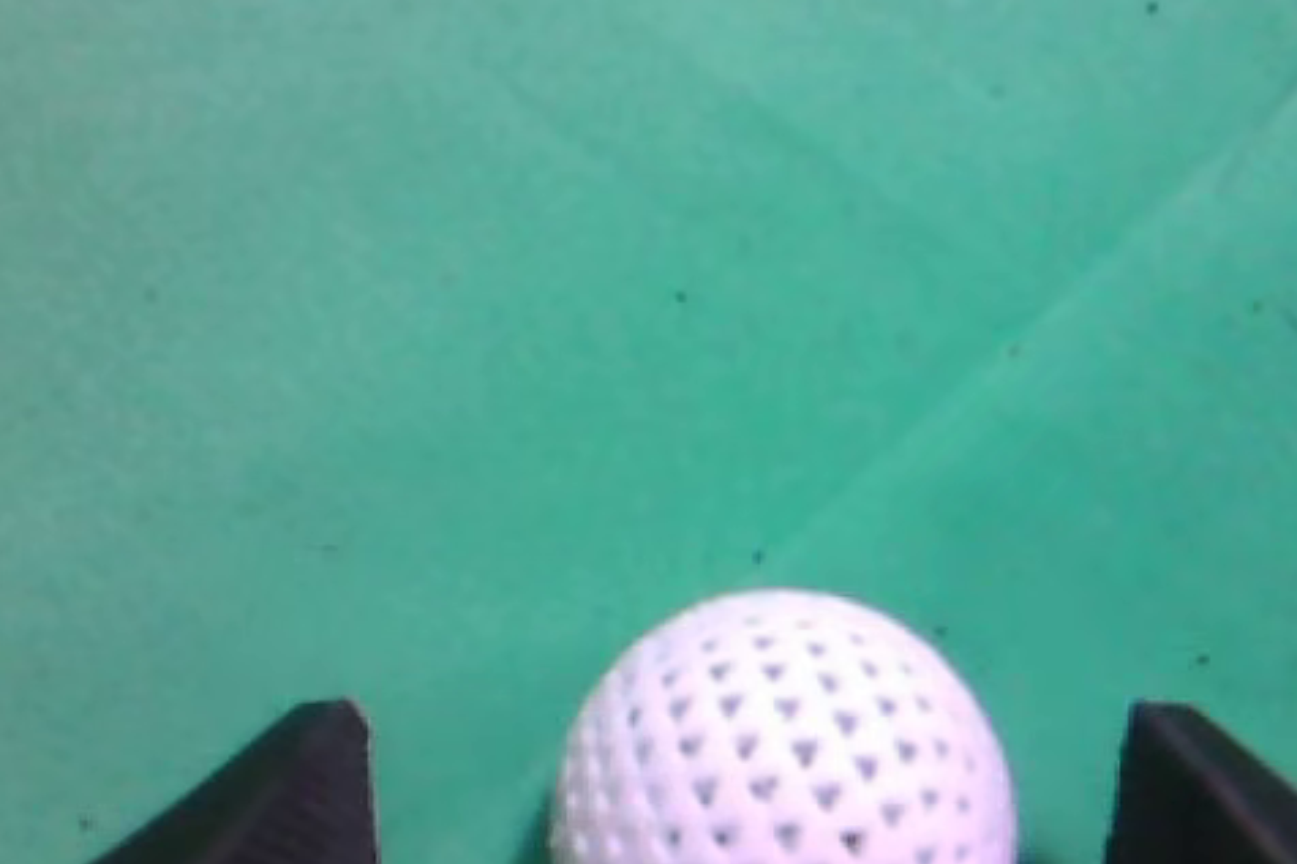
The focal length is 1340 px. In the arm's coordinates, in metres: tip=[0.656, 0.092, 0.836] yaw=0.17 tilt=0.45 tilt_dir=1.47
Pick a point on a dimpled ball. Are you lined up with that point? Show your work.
Dimpled ball: pixel (788, 838)
Where the gripper would land: (755, 805)
Offset right in the picture ~ -0.001 m
Offset up in the picture ~ 0.003 m
Picture right, in the arm's axes = (cos(yaw), sin(yaw)) = (cos(0.17), sin(0.17)) = (0.986, 0.169)
Picture up, in the arm's axes = (-sin(yaw), cos(yaw)) = (-0.169, 0.986)
Move = offset right * picture right + offset up * picture up = -0.001 * (0.986, 0.169) + 0.003 * (-0.169, 0.986) = (-0.001, 0.003) m
Goal = tip + move = (0.656, 0.092) + (-0.001, 0.003) = (0.655, 0.095) m
Distance to move = sqrt((-0.001)**2 + 0.003**2) = 0.003 m
Lined up (within 0.02 m)? 0.003 < 0.02, so yes
